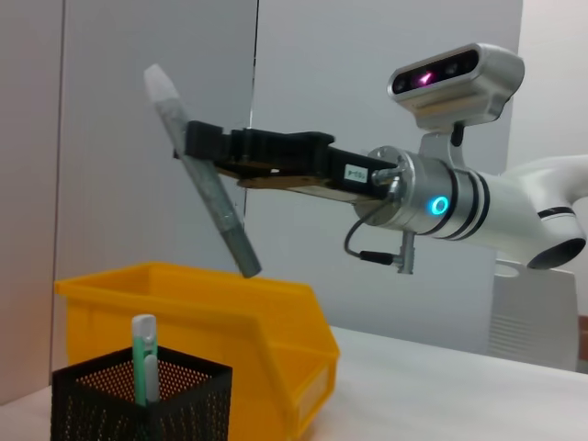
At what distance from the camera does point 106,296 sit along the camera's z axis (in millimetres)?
456

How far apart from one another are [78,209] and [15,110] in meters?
0.12

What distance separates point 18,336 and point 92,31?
0.998ft

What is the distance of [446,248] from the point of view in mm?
881

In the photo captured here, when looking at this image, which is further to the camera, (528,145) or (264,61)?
(528,145)

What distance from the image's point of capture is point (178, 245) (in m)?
0.75

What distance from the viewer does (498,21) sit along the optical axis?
33.21 inches

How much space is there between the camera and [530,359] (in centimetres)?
172.9

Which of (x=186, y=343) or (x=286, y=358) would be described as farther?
(x=286, y=358)

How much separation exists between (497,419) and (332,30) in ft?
2.00

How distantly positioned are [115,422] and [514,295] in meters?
1.65

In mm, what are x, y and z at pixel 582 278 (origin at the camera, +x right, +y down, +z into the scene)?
(1298, 245, 2487)

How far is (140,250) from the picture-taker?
671 mm

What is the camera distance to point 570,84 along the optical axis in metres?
2.03

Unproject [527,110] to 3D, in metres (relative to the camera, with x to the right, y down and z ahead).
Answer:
(0.882, -0.414, 2.078)

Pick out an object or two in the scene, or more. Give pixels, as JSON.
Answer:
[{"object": "glue", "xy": [200, 174]}]

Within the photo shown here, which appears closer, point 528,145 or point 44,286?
point 44,286

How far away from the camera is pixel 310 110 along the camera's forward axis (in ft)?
2.96
